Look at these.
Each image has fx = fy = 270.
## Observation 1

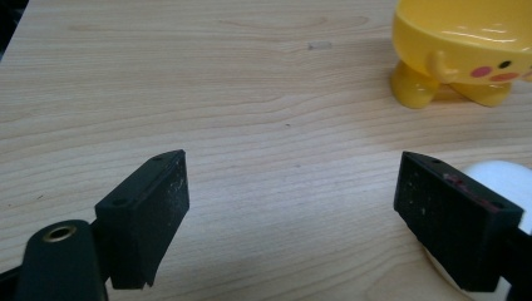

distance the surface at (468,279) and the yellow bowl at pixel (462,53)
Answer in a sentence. The surface at (468,279) and the yellow bowl at pixel (462,53) are 13.7 cm apart.
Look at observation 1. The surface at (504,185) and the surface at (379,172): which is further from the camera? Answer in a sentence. Of the surface at (504,185) and the surface at (379,172), the more distant from the viewpoint is the surface at (379,172).
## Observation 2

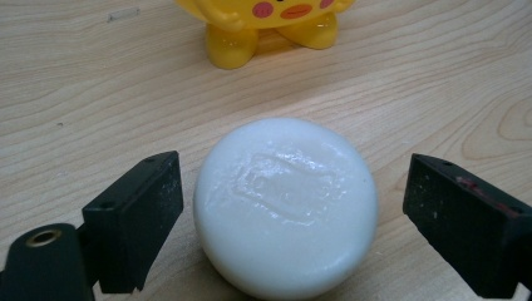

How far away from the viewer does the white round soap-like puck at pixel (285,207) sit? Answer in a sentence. Relative to the camera, the white round soap-like puck at pixel (285,207) sits at a depth of 8.9 cm.
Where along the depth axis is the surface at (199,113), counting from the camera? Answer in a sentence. The depth at the surface at (199,113) is 14.9 cm.
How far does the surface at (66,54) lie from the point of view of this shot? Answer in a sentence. Seen from the camera, the surface at (66,54) lies at a depth of 16.5 cm.
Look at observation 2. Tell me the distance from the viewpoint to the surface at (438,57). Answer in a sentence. The surface at (438,57) has a depth from the camera of 18.3 cm.
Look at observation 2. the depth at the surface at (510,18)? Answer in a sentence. The distance between the lens and the surface at (510,18) is 21.0 cm.
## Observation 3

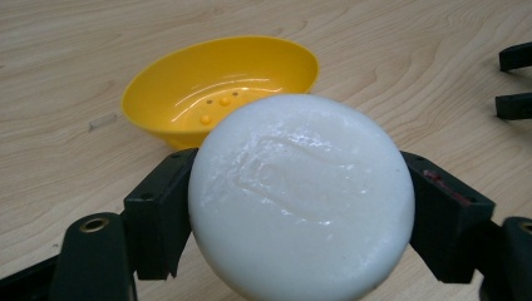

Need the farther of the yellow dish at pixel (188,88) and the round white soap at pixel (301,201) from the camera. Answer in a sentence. Of the pair the yellow dish at pixel (188,88) and the round white soap at pixel (301,201), the one farther out is the yellow dish.
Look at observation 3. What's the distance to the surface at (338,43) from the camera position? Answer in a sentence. The picture puts the surface at (338,43) at a depth of 28.9 cm.
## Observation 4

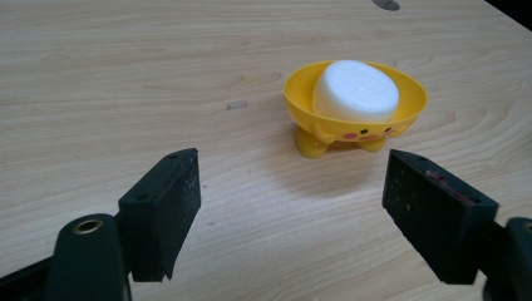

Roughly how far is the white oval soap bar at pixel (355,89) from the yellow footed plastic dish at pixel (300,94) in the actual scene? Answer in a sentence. The actual distance between the white oval soap bar at pixel (355,89) and the yellow footed plastic dish at pixel (300,94) is close to 4.5 cm.
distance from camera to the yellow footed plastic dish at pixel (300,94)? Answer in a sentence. Relative to the camera, the yellow footed plastic dish at pixel (300,94) sits at a depth of 23.0 cm.
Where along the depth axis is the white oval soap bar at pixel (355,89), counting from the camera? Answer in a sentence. The distance between the lens and the white oval soap bar at pixel (355,89) is 20.8 cm.
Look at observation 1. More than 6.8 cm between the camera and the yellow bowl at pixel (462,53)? Yes.
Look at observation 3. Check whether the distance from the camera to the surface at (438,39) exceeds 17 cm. Yes.
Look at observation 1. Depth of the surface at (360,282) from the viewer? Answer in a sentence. By my estimate, the surface at (360,282) is 12.9 cm from the camera.
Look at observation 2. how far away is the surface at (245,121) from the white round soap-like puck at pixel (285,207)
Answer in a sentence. Taking depth into account, the white round soap-like puck at pixel (285,207) and the surface at (245,121) are 7.1 cm apart.
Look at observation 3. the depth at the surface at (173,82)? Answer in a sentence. The z-distance from the camera to the surface at (173,82) is 18.4 cm.
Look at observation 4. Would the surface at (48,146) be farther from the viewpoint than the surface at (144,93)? No.
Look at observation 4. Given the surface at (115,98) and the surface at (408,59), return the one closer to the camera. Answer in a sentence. Of the surface at (115,98) and the surface at (408,59), the lower depth value goes to the surface at (115,98).
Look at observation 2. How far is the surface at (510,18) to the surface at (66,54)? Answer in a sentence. distance from the surface at (510,18) to the surface at (66,54) is roughly 31.8 cm
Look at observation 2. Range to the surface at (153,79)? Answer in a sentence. Looking through the camera, the surface at (153,79) is about 15.9 cm away.
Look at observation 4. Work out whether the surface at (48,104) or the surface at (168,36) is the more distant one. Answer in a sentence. Of the surface at (48,104) and the surface at (168,36), the one farther from the camera is the surface at (168,36).
